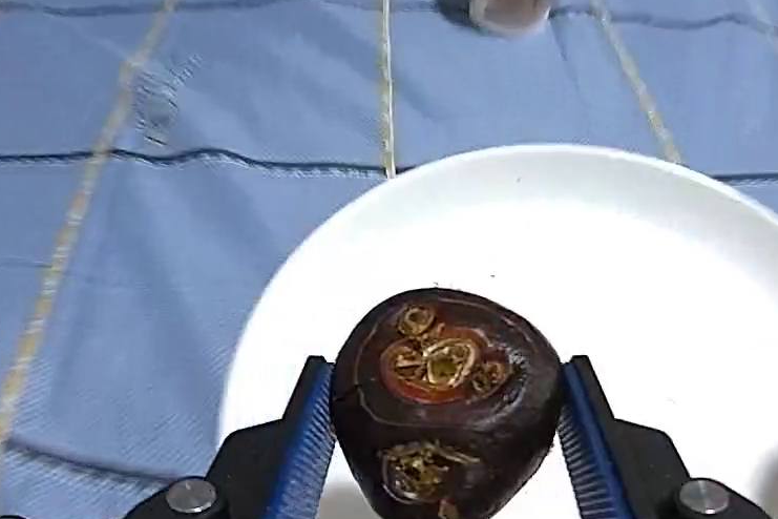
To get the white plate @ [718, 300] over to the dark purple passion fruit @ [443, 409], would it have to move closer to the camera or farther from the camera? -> closer
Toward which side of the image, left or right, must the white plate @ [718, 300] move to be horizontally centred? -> left
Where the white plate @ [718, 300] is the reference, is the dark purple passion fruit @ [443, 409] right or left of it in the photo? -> left
